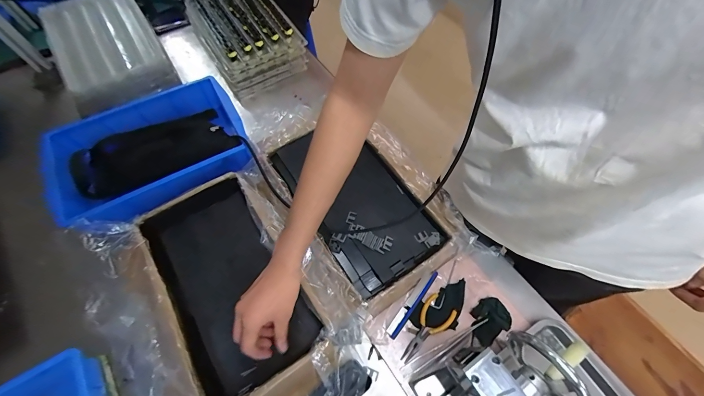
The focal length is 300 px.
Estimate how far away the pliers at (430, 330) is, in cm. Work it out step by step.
Edges: (403, 361), (455, 309)
Actual size parallel to the image plane ≈ 12.8 cm
Apparent size = √((455 - 403)² + (361 - 309)²) = 74 px
Distance from the camera = focal length × actual size / apparent size = 300 × 12.8 / 74 = 51.9 cm
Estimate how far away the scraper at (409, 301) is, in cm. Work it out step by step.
Edges: (433, 271), (389, 336)
Actual size parallel to the image plane ≈ 14.3 cm
Apparent size = √((433 - 389)² + (336 - 271)²) = 78 px
Distance from the camera = focal length × actual size / apparent size = 300 × 14.3 / 78 = 55.0 cm
